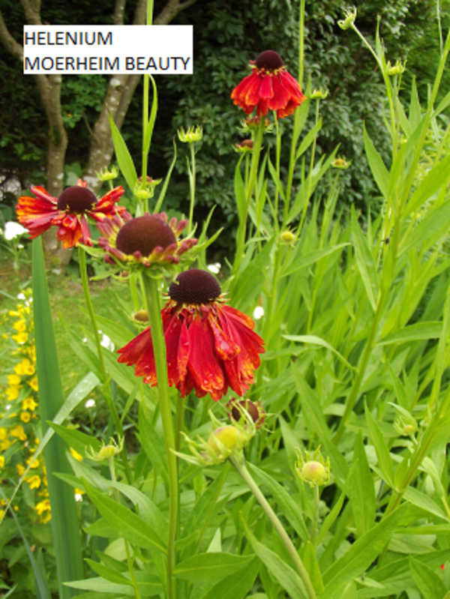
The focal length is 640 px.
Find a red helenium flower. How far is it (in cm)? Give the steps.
Position in the image: (199, 341)
Edges: (162, 317), (255, 369)
Size in the image = √((255 − 162)² + (369 − 317)²) = 107 px
Real size ≈ 3.8 cm
Depth = focal length × real size / size in the image = 640 × 3.8 / 107 = 22.7 cm
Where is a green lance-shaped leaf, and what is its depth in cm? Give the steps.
Position in the image: (365, 262)
Edges: (352, 206), (376, 309)
Size in the image = √((376 − 352)² + (309 − 206)²) = 106 px
Real size ≈ 5.2 cm
Depth = focal length × real size / size in the image = 640 × 5.2 / 106 = 31.4 cm
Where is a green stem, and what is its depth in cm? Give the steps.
Position in the image: (100, 360)
Edges: (78, 247), (130, 483)
Size in the image = √((130 − 78)² + (483 − 247)²) = 242 px
Real size ≈ 10.7 cm
Depth = focal length × real size / size in the image = 640 × 10.7 / 242 = 28.3 cm
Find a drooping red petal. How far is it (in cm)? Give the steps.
Position in the image: (205, 359)
Edges: (195, 315), (214, 400)
Size in the image = √((214 − 195)² + (400 − 315)²) = 87 px
Real size ≈ 3.0 cm
Depth = focal length × real size / size in the image = 640 × 3.0 / 87 = 22.1 cm
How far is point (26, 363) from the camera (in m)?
0.375
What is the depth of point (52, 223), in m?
0.305
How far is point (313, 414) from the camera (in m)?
0.309
